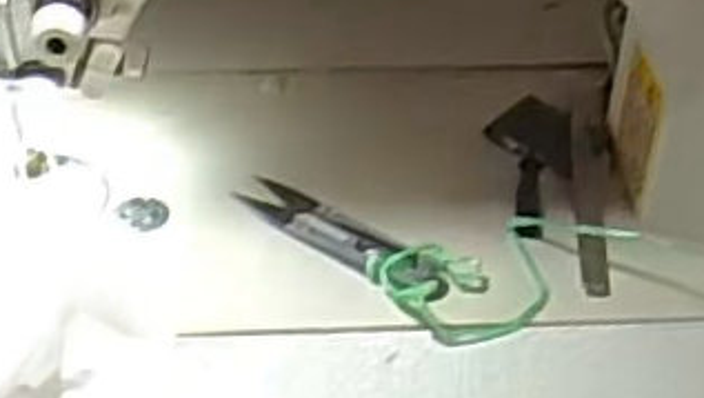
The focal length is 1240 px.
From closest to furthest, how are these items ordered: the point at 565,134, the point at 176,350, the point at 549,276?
1. the point at 176,350
2. the point at 549,276
3. the point at 565,134

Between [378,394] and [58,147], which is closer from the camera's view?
[378,394]

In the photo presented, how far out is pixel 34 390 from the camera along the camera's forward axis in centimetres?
41.2

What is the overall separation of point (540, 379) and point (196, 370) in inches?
4.88

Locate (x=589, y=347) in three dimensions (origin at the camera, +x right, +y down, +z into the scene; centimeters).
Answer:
(8.8, 5.5, 45.8)

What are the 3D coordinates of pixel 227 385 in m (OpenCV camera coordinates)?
(-0.044, 0.065, 0.431)

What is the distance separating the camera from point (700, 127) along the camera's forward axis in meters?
0.47

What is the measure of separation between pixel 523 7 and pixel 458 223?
0.588ft

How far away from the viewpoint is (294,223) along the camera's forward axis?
19.92 inches

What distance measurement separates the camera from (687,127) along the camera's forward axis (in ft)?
1.55

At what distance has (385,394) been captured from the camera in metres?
0.44

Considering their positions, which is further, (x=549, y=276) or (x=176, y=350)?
(x=549, y=276)

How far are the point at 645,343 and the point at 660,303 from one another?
0.02 m

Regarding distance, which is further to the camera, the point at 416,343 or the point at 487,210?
the point at 487,210

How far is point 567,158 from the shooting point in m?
0.53

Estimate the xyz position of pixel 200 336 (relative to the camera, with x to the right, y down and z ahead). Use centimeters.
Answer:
(-5.5, 5.0, 44.5)

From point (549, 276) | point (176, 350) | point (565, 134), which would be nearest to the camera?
point (176, 350)

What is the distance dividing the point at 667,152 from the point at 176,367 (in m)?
0.21

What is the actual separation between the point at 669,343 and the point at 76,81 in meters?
0.24

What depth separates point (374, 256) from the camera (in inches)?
19.08

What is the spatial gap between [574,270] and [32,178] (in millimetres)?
224

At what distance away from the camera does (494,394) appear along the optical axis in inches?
17.38

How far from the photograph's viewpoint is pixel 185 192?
52.2 centimetres
